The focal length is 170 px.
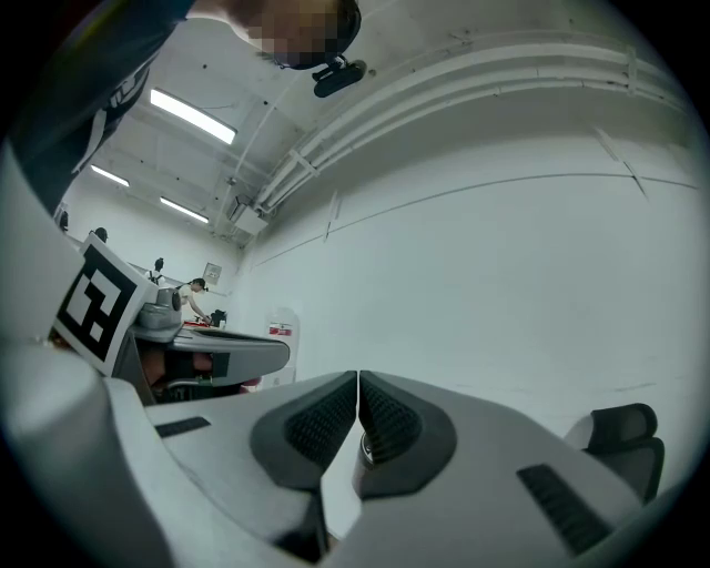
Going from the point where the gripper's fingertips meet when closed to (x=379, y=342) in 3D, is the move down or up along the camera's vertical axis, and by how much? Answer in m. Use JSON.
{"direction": "down", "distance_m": 0.269}

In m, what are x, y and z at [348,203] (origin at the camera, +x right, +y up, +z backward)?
(-0.081, 0.874, -1.647)

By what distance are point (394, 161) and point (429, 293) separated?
142.8cm

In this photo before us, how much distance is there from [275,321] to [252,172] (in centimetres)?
274.4

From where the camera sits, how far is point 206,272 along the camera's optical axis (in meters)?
3.80

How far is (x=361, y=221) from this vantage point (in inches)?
55.22

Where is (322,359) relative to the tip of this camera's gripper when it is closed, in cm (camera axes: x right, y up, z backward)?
(-24.8, -49.4, -106.7)

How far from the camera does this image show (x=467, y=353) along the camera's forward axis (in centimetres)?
63.3

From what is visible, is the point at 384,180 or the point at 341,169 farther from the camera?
the point at 341,169

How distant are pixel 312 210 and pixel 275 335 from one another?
5.634 ft

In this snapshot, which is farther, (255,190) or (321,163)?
(255,190)

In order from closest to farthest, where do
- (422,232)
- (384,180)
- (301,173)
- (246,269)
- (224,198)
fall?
1. (422,232)
2. (384,180)
3. (301,173)
4. (224,198)
5. (246,269)

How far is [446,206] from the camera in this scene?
3.033ft

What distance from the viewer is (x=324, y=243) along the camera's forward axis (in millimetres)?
1661

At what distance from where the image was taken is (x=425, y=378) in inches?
27.83

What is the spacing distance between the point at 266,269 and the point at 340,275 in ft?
6.19

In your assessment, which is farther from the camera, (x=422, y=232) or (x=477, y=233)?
(x=422, y=232)

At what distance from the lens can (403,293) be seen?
941 mm

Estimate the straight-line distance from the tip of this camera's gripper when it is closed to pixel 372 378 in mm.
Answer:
20

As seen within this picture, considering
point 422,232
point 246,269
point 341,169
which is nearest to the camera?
point 422,232

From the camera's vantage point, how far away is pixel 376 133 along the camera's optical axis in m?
1.10

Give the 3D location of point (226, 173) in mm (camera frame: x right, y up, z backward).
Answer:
(-2440, 2130, -2310)

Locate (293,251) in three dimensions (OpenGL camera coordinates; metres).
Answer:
(-0.836, 0.469, -2.110)

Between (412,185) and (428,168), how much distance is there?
221 millimetres

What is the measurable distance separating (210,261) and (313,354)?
483.0cm

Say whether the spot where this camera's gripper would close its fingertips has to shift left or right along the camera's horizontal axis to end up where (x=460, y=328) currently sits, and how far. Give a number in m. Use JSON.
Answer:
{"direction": "right", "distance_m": 0.489}

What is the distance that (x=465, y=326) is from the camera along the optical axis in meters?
0.68
